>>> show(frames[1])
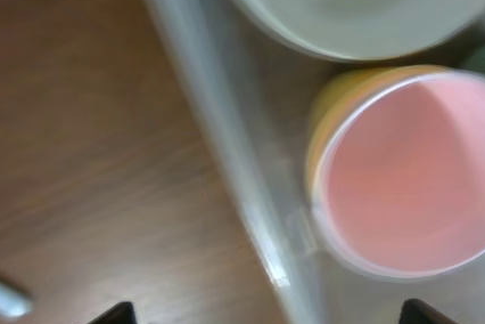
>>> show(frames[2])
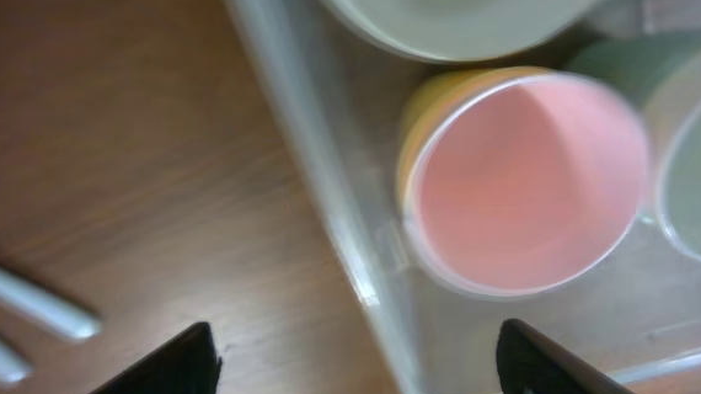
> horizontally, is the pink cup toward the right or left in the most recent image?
Right
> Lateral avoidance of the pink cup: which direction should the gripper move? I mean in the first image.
Left
